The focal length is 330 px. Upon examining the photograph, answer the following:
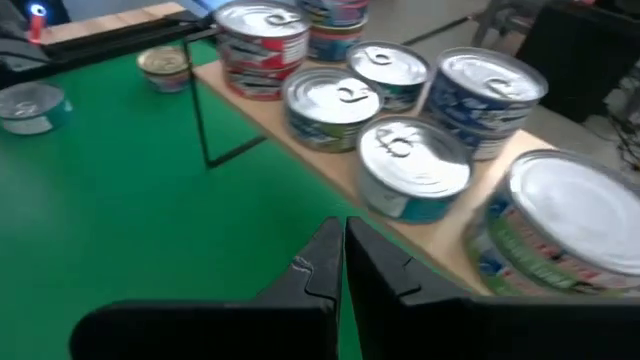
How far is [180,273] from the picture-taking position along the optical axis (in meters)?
0.34

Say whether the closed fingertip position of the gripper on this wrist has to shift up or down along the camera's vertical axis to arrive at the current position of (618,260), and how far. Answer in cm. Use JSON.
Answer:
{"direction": "down", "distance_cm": 2.2}

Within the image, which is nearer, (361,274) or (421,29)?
(361,274)

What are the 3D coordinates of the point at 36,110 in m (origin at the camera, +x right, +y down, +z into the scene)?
(-0.386, -0.092, 0.441)

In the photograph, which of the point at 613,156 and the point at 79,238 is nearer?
the point at 79,238

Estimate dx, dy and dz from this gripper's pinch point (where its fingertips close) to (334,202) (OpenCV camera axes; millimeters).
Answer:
(10, 14, 316)

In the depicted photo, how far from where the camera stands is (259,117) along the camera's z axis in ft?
0.97

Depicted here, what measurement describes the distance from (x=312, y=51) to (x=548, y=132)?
2175mm

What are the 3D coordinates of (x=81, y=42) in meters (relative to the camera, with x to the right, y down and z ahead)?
(-0.436, -0.249, 0.593)

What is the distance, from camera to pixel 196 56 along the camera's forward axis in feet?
2.06

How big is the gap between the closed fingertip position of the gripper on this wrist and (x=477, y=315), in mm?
74

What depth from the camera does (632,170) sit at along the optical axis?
5.989ft

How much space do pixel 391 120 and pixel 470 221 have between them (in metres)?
0.10

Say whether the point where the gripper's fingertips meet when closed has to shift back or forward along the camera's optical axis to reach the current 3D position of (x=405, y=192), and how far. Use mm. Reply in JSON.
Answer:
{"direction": "forward", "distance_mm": 99}

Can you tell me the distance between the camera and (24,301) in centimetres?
30.6

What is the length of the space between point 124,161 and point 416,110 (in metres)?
0.38

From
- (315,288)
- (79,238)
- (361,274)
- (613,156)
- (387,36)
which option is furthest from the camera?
(387,36)

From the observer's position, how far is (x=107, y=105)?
50.9 centimetres

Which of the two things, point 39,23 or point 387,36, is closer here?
point 39,23

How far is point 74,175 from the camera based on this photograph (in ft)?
1.35

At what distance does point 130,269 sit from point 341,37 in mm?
330

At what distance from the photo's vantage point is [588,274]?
0.519 ft

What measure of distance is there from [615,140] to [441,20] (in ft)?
5.88

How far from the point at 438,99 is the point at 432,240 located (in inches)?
4.65

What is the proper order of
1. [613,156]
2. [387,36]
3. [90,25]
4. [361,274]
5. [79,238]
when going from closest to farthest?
[361,274]
[79,238]
[90,25]
[613,156]
[387,36]

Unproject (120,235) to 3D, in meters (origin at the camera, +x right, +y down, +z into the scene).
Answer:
(-0.222, 0.065, 0.362)

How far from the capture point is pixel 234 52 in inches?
10.96
